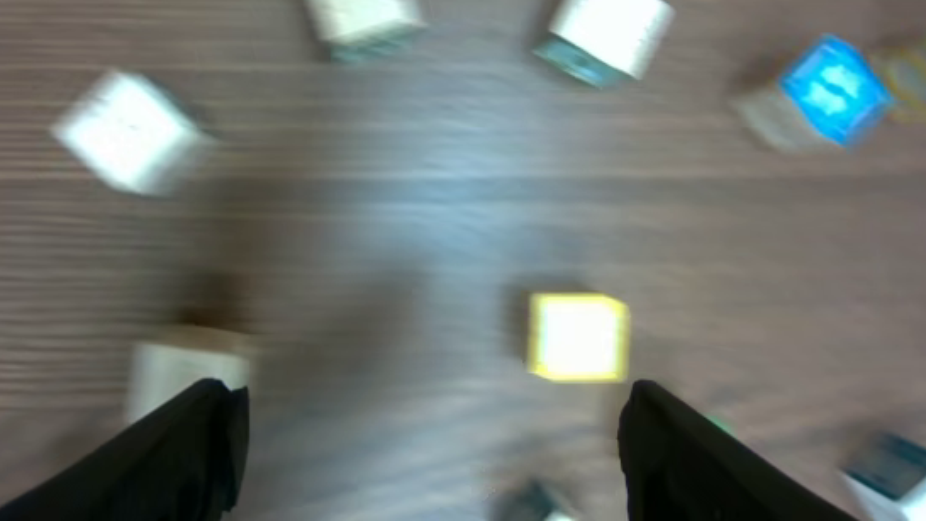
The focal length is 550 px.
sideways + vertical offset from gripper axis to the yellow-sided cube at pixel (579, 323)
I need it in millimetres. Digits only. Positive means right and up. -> [61, -52]
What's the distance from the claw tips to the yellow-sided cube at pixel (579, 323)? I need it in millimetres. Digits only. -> 123
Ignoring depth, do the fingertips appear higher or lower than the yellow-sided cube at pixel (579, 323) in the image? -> lower
